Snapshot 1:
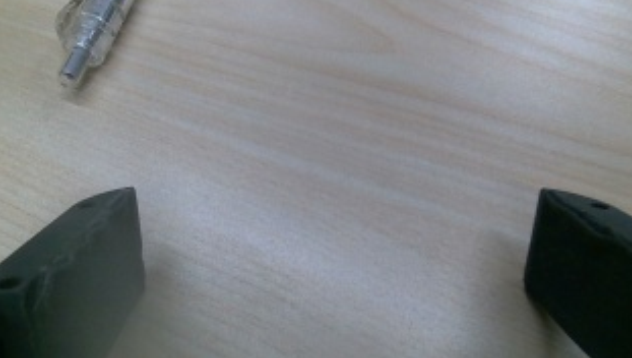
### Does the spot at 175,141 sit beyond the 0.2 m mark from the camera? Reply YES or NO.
NO

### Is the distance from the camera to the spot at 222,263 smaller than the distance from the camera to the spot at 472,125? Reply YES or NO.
YES

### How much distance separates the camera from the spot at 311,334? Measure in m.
0.094 m

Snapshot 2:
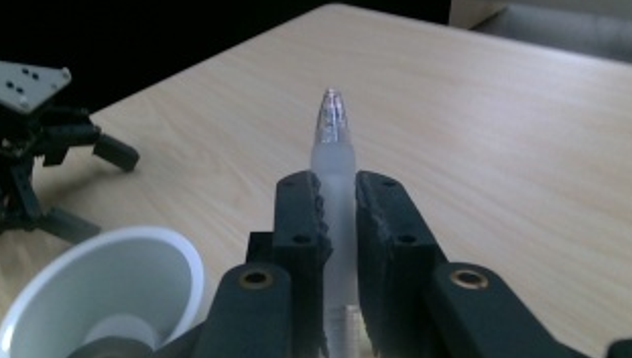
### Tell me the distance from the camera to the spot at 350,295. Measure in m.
0.100 m

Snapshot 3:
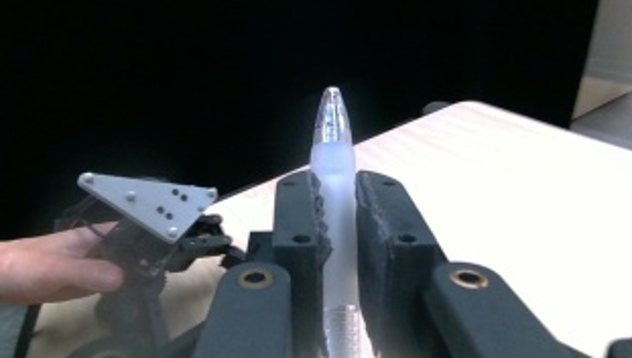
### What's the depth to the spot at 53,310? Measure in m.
0.408 m

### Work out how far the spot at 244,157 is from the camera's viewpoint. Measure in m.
1.051 m

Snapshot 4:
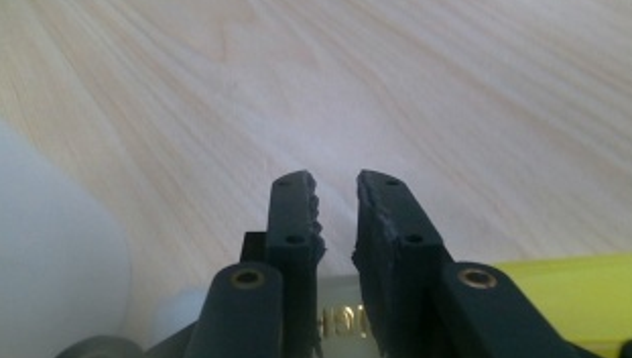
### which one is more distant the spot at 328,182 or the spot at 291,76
the spot at 291,76

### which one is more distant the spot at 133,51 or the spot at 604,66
the spot at 133,51

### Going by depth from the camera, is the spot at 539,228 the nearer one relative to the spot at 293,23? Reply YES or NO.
YES

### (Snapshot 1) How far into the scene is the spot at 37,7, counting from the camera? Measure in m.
0.138 m

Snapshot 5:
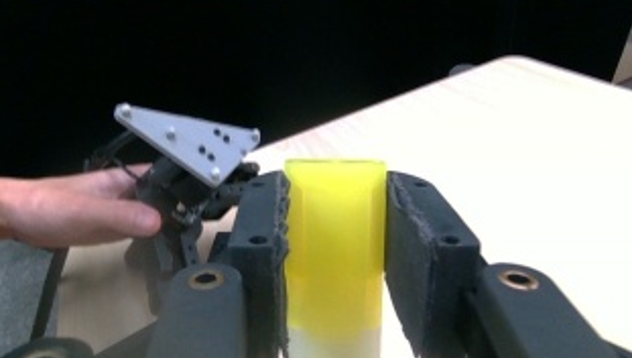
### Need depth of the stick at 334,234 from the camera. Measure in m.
0.098 m

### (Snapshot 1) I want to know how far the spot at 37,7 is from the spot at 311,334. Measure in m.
0.133 m

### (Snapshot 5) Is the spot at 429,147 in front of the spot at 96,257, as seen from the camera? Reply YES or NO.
NO

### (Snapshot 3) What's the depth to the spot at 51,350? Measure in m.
0.366 m

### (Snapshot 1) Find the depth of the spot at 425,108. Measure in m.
0.124 m

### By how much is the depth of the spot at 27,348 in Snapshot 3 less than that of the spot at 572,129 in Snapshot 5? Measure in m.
0.070 m

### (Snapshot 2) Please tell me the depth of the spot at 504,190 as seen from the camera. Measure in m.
0.322 m

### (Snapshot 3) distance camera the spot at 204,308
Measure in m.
0.382 m

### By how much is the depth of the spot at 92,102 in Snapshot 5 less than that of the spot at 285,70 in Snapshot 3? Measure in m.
0.180 m

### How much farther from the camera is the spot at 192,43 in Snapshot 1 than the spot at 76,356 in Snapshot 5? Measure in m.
0.076 m

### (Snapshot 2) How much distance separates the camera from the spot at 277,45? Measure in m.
0.603 m

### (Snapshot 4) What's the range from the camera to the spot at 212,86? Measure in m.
0.163 m

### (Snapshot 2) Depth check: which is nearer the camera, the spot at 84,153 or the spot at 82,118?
the spot at 82,118

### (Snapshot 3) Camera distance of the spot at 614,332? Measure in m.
0.301 m

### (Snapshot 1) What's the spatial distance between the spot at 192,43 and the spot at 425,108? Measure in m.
0.071 m

